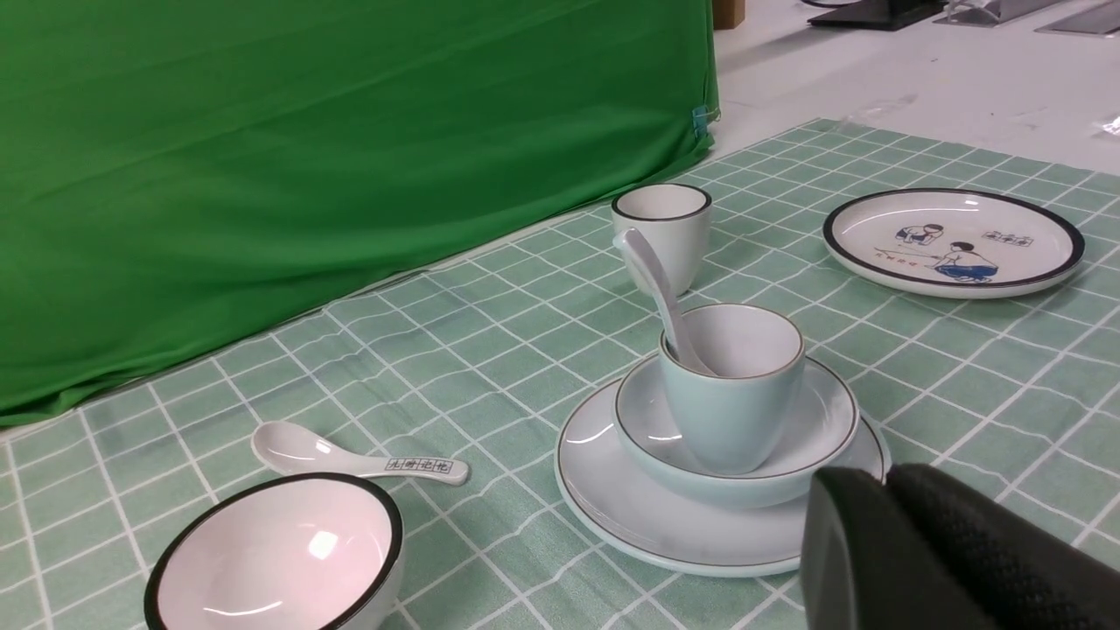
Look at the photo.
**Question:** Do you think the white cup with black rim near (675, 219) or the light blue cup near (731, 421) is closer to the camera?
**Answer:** light blue cup

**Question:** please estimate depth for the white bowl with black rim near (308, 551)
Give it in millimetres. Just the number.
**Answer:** 395

